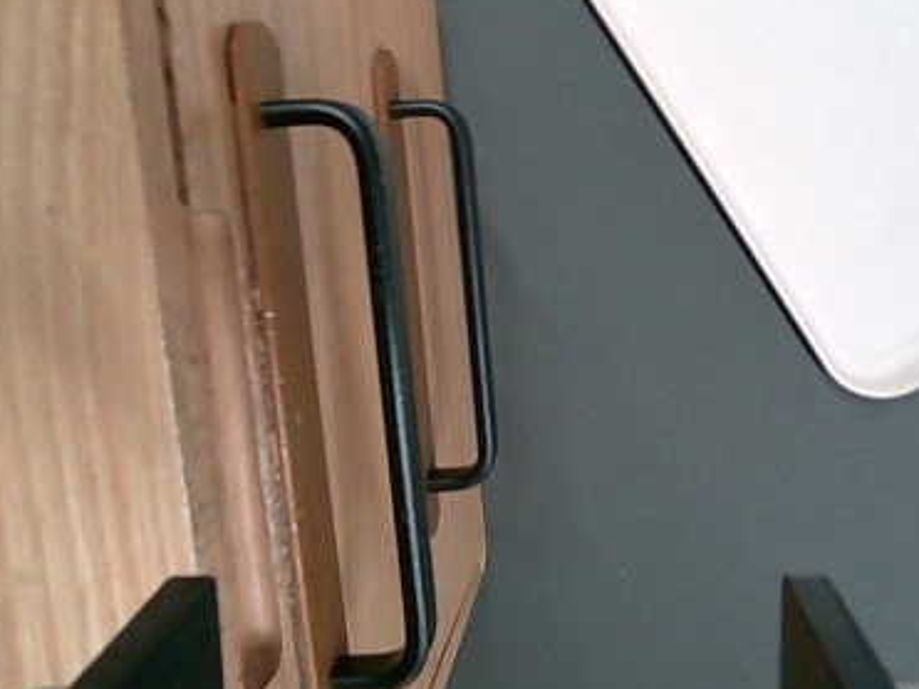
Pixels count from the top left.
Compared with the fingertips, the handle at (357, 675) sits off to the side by 1.8 in to the left.
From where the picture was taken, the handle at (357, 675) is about 10.6 in away.
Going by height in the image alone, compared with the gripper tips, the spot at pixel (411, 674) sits lower.
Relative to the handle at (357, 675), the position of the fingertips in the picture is higher.
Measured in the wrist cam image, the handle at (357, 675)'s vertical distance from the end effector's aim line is 3.0 in down.
